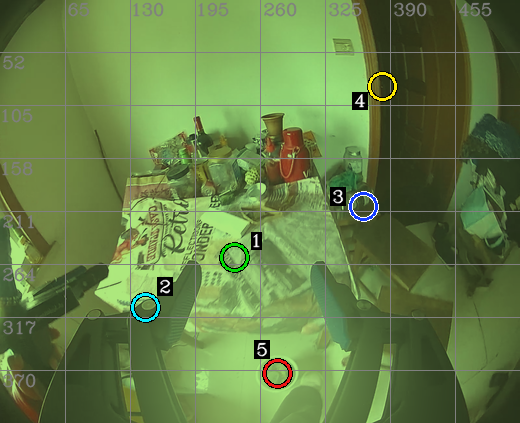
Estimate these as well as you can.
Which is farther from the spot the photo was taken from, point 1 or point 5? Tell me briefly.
Between point 1 and point 5, the greater distance from the camera belongs to point 5.
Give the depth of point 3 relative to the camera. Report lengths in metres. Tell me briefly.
Relative to the camera, point 3 sits at a depth of 0.846 m.
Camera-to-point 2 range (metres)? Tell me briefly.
From the lens, point 2 is about 0.071 m away.
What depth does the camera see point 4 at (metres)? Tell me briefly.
Along the camera's viewing axis, point 4 is 1.255 m out.
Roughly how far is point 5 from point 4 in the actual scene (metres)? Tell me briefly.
The 3D distance between point 5 and point 4 comes to 2.267 m.
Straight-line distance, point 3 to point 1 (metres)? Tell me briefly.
Measured point to point, point 3 and point 1 are 0.682 m apart.
